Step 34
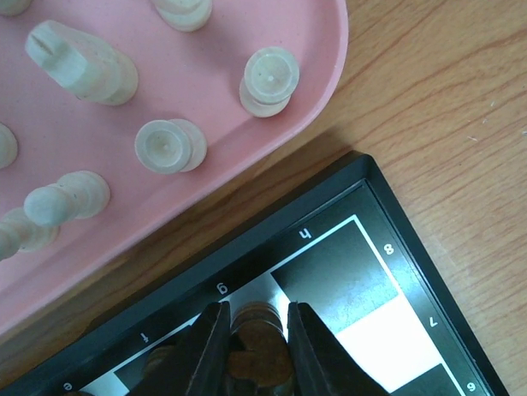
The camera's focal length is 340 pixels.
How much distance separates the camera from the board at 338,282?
In this image, the depth of the board at 338,282 is roughly 109 millimeters.
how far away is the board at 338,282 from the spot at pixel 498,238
A straight line from the spot at pixel 498,238 to the board at 338,282 would be 69 millimeters long.
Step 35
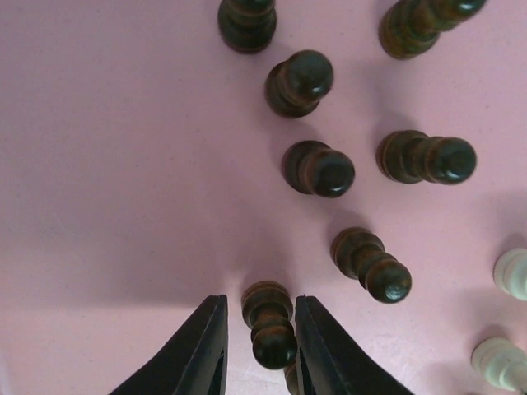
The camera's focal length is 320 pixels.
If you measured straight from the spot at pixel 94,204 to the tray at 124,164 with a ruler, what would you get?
Between the spot at pixel 94,204 and the tray at 124,164, the distance is 15 millimeters.
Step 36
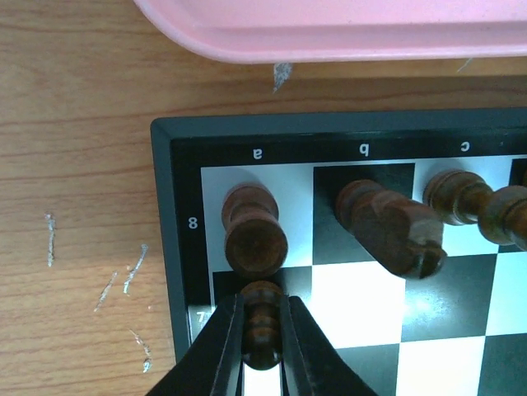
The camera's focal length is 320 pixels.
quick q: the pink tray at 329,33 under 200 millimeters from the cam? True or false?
true
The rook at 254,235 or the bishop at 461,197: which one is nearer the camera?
For the rook at 254,235 versus the bishop at 461,197, closer to the camera is the rook.
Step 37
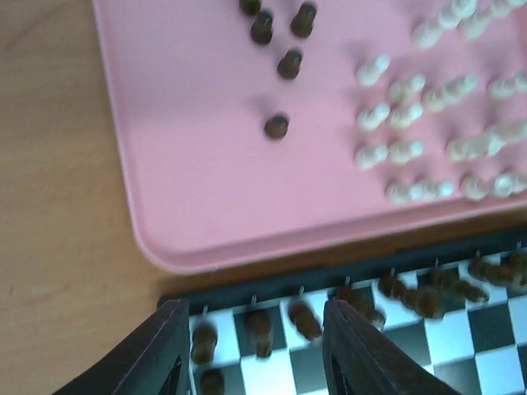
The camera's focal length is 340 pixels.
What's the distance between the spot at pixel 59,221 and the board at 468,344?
The spot at pixel 59,221 and the board at 468,344 sit about 289 millimeters from each other.
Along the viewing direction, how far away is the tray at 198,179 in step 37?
Judging by eye, the tray at 198,179 in step 37 is 232 millimeters from the camera.
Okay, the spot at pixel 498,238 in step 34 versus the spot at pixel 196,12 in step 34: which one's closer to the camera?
Of the spot at pixel 498,238 in step 34 and the spot at pixel 196,12 in step 34, the one in front from the camera's view is the spot at pixel 196,12 in step 34.
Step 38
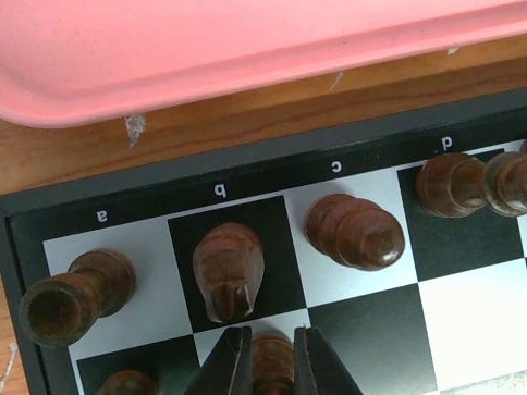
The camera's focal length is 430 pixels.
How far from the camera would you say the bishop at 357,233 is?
From the viewpoint of this photo, the bishop at 357,233 is 76 millimeters away.
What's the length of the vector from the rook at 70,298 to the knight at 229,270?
The direct distance between the rook at 70,298 and the knight at 229,270 works out to 32 millimeters.
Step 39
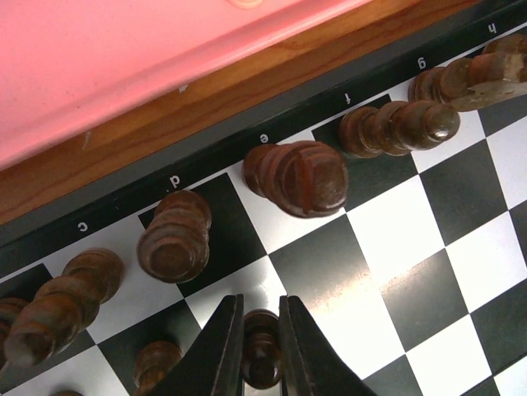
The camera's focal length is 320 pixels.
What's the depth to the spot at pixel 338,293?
The scene depth at the spot at pixel 338,293 is 117 millimeters.
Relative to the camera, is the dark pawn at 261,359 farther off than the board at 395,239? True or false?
false
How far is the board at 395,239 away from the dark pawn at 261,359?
The vector from the board at 395,239 to the dark pawn at 261,359 has a length of 67 millimeters.
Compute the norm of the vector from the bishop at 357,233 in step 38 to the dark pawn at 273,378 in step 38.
The straight-line distance between the bishop at 357,233 in step 38 and the dark pawn at 273,378 in step 38 is 42 millimeters.
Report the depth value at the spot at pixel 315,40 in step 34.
The spot at pixel 315,40 in step 34 sits 106 millimeters from the camera.
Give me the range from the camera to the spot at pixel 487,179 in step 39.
From where the picture was taken, the spot at pixel 487,179 in step 39 is about 124 millimeters away.
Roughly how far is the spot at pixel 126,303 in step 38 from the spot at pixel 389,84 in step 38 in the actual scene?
From the spot at pixel 126,303 in step 38 to the spot at pixel 389,84 in step 38 it is 100 millimeters.
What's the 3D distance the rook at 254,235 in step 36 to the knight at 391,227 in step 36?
As the crow flies, the rook at 254,235 in step 36 to the knight at 391,227 in step 36 is 29 millimeters.
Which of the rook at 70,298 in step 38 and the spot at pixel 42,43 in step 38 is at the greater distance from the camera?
Of the rook at 70,298 in step 38 and the spot at pixel 42,43 in step 38, the camera is farther from the spot at pixel 42,43 in step 38.
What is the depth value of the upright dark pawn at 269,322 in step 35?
The depth of the upright dark pawn at 269,322 in step 35 is 85 millimeters.
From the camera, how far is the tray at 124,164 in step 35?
The range from the camera to the tray at 124,164 in step 35 is 93 millimeters.
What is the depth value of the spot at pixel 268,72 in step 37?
Relative to the camera, the spot at pixel 268,72 in step 37 sits at a depth of 240 millimeters.
